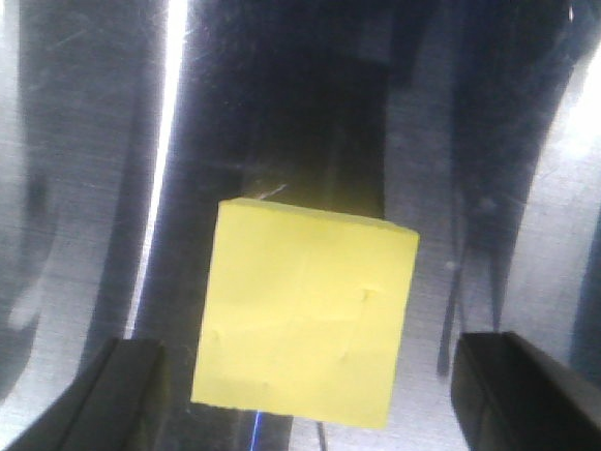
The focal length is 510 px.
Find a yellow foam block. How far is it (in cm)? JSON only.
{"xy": [307, 294], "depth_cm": 13.2}
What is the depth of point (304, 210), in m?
0.142
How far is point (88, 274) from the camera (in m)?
0.195
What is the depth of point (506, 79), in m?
0.188
